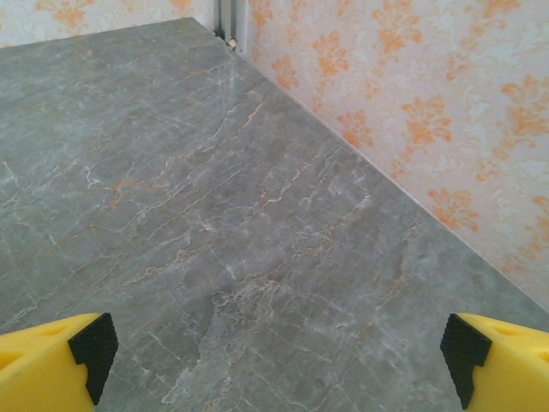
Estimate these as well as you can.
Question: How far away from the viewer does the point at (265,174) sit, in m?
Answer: 0.299 meters

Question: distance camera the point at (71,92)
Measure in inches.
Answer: 13.2 inches

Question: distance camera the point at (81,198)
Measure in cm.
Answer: 25.6 centimeters

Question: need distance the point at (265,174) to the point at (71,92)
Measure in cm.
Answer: 21.9 centimeters

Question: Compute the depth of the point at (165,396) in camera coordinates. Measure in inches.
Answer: 7.1 inches

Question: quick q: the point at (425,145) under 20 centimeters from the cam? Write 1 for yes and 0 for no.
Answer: 0

